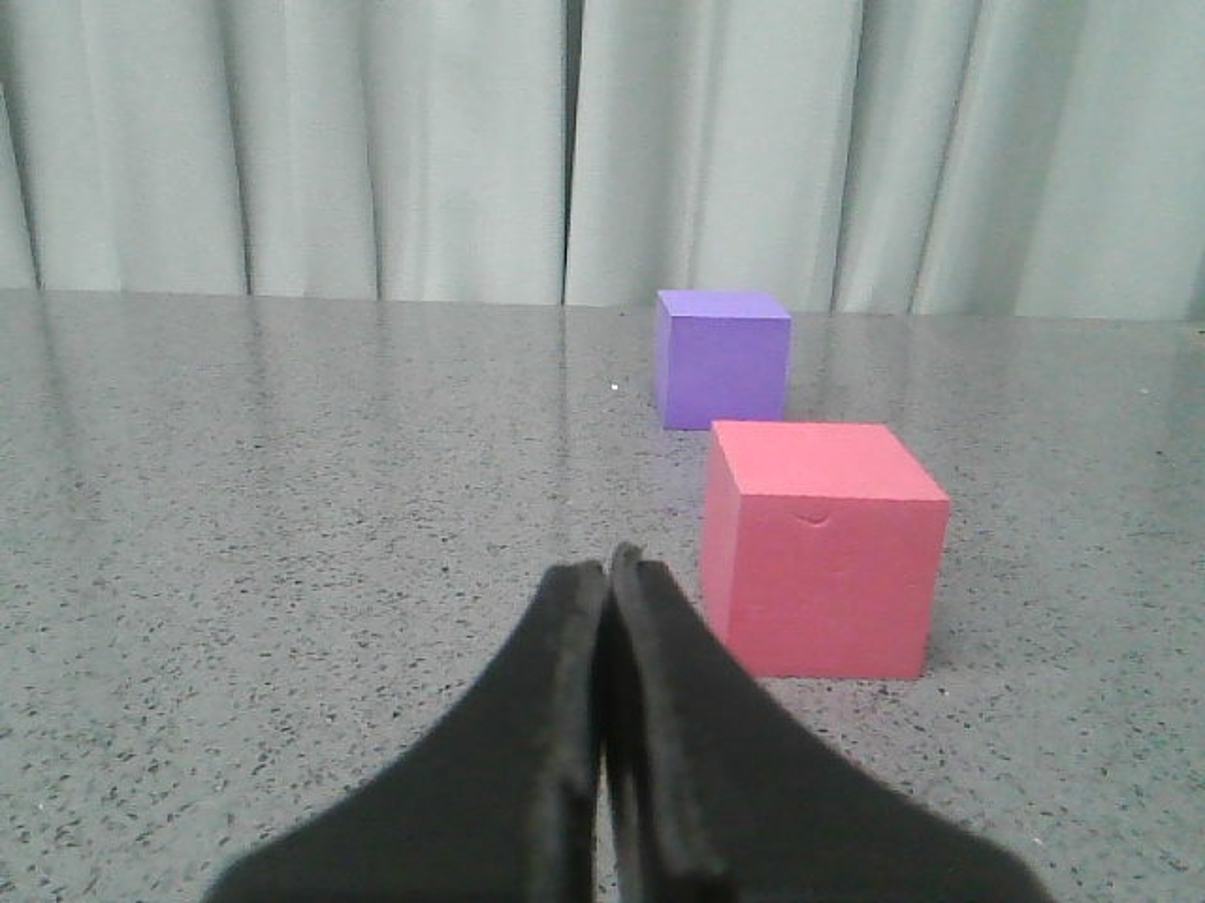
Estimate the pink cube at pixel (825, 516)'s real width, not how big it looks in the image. 0.076 m
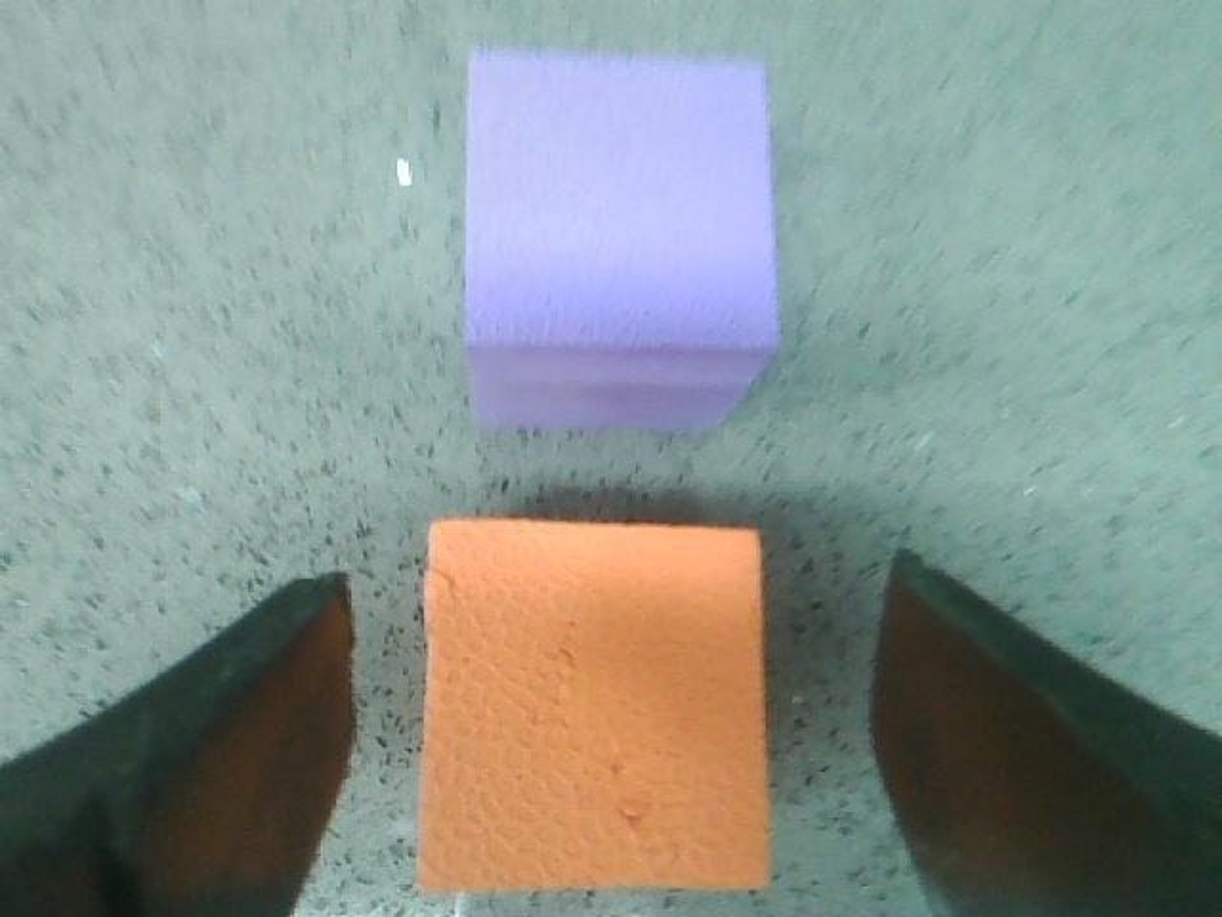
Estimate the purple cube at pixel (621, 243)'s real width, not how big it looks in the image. 0.060 m
